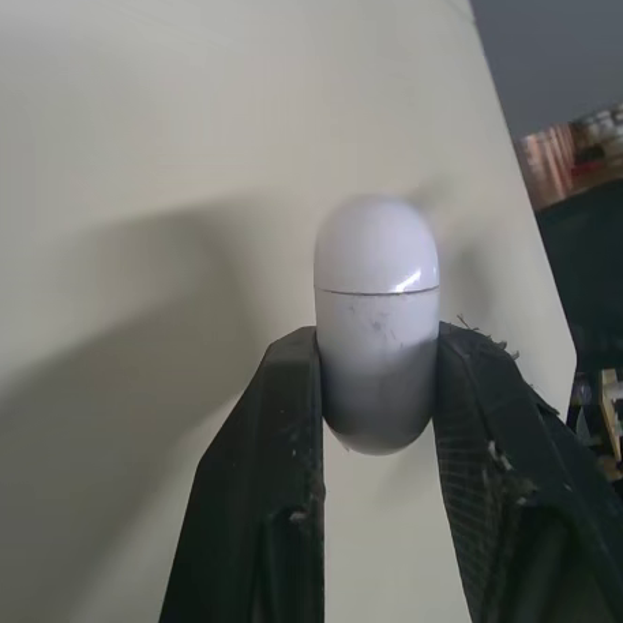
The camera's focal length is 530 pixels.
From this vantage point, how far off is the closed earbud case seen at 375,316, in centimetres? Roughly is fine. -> ~8 centimetres
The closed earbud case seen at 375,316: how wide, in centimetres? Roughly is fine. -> ~2 centimetres
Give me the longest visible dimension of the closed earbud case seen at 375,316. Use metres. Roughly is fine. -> ~0.04 metres
